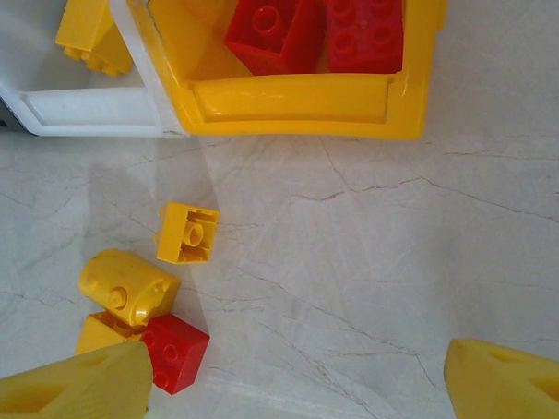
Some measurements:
Which border of the frame, left or right, lies nearest the white plastic bin located at (56, 96)? left
To slide the white plastic bin located at (56, 96) toward the centre of the photo, which side of it should you push on, left or right? left
Pushing it away from the image centre, which direction does the yellow brick located at (134, 290) go: right or left? left
